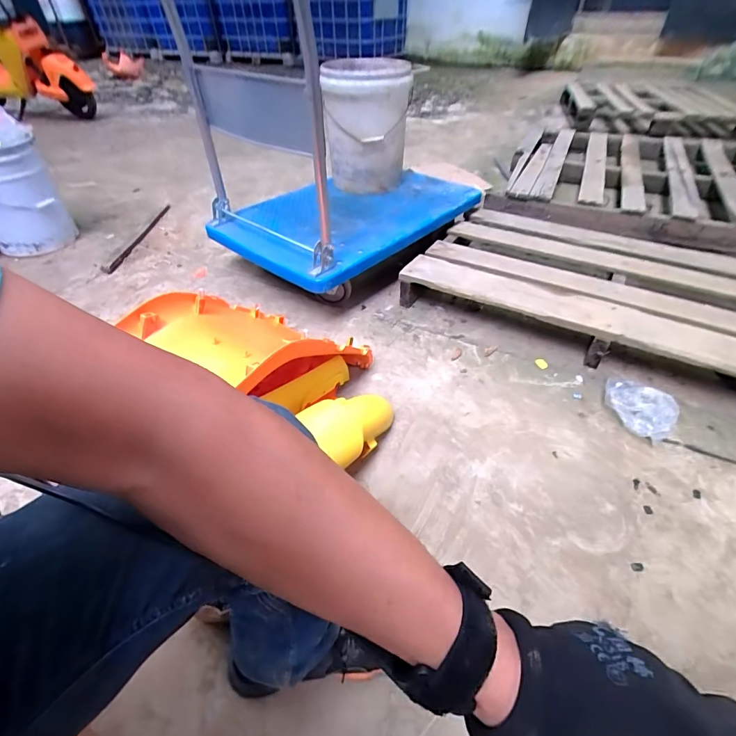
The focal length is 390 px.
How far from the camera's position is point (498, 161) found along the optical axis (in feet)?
7.080

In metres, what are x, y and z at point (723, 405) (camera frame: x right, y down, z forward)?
(0.830, 0.088, 0.917)

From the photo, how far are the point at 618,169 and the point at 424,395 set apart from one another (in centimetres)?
168.5

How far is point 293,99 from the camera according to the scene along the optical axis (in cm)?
88.1

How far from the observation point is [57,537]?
25.1cm

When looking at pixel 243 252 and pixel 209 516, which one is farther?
pixel 243 252

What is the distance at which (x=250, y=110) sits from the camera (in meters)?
1.019

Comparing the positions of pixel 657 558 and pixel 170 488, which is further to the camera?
pixel 657 558

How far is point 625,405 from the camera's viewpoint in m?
0.878

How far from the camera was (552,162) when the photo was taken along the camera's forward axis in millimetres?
1834

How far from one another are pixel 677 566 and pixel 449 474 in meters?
0.398

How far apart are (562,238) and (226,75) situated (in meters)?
1.086

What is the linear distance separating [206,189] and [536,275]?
6.067 feet

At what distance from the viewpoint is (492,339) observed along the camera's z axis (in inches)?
42.79

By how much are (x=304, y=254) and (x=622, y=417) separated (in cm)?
88.8

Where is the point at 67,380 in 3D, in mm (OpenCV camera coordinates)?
(-121, 5, 159)

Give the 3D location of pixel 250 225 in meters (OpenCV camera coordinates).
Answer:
(-0.361, -0.441, 1.213)

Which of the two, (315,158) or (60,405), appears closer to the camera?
(60,405)

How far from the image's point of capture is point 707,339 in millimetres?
929

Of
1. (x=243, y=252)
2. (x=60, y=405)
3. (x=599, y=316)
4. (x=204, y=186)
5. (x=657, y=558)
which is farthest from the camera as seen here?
(x=204, y=186)

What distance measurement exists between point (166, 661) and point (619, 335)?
3.525 ft

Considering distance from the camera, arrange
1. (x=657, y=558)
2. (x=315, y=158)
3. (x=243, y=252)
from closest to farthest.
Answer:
1. (x=657, y=558)
2. (x=315, y=158)
3. (x=243, y=252)

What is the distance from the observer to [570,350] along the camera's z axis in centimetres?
105.0
